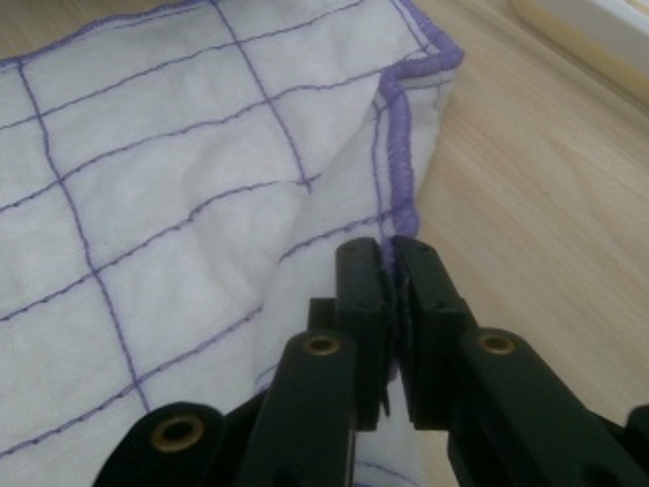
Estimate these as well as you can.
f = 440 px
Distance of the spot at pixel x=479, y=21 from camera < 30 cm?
yes

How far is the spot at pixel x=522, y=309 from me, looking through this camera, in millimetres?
approximately 149 mm

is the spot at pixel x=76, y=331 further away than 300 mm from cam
no

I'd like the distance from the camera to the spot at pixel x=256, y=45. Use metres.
approximately 0.213 m

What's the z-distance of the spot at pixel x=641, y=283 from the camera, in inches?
approximately 6.0 in

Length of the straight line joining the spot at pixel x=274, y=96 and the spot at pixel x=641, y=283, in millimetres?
approximately 163 mm

